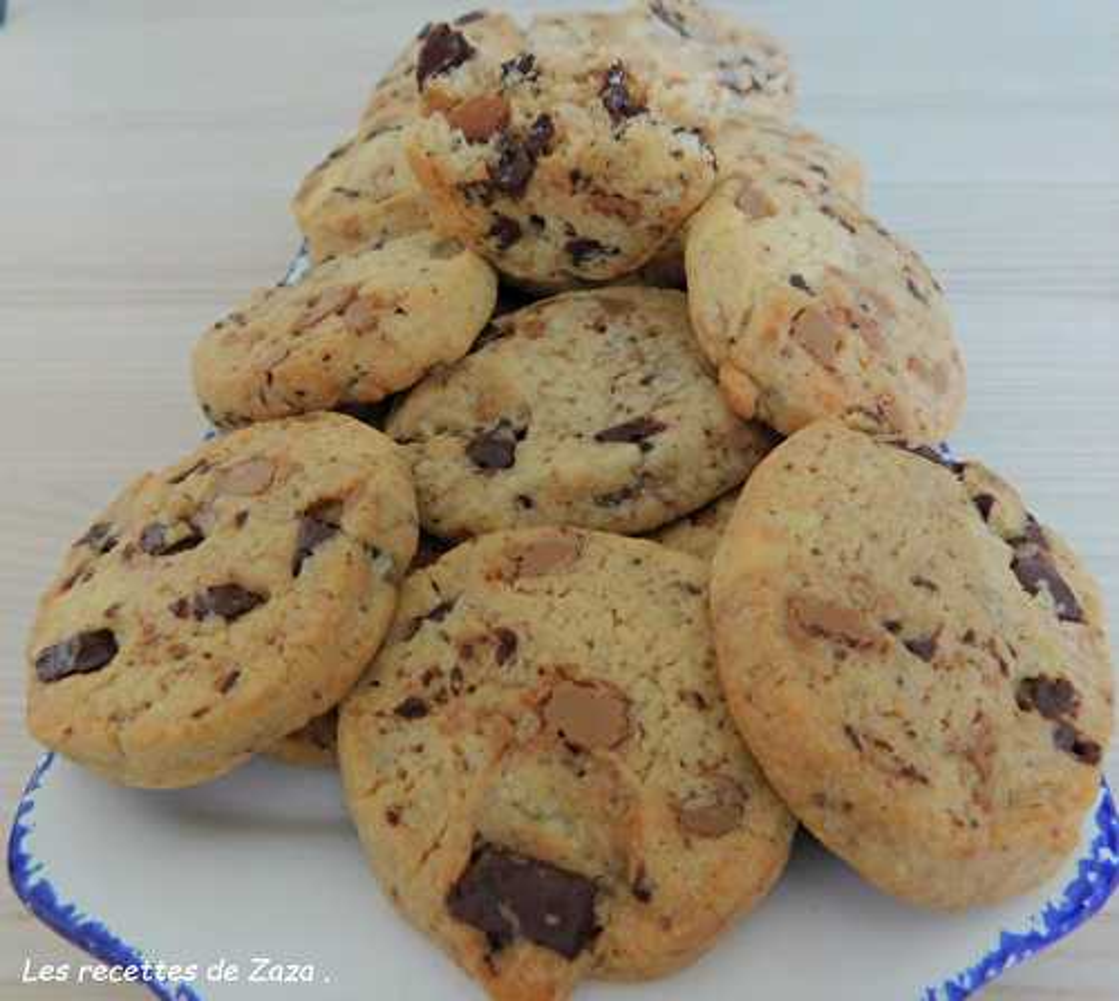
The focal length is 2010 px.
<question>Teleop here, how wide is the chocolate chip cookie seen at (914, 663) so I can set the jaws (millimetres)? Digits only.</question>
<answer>73</answer>
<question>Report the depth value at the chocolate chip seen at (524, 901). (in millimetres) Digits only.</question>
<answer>281</answer>
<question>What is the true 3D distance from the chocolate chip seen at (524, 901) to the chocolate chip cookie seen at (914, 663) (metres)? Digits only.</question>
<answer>0.065</answer>
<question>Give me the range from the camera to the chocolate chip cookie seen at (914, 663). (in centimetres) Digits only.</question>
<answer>28.9</answer>
